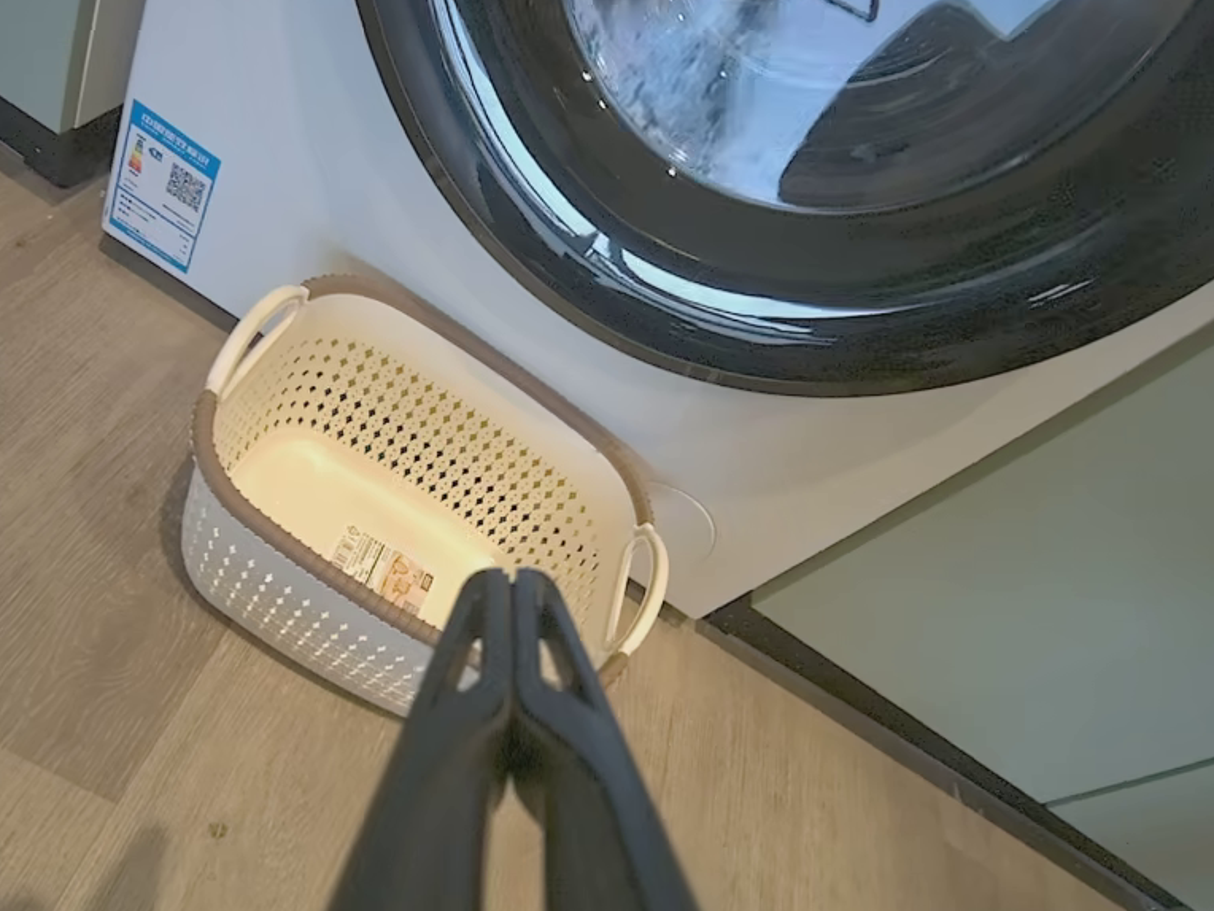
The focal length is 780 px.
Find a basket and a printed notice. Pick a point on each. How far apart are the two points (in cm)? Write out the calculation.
Basket: at (399, 466), depth ≈ 62.5 cm
Printed notice: at (167, 172), depth ≈ 53.9 cm
Offset across the image ≈ 25.4 cm
Depth offset = 62.5 - 53.9 = 8.6 cm
Total distance = sqrt(offset across the image^2 + depth offset^2) = sqrt(25.4^2 + 8.6^2) = 26.8 cm
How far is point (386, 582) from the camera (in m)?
0.582
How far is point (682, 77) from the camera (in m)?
0.406
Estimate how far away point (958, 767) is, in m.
0.788
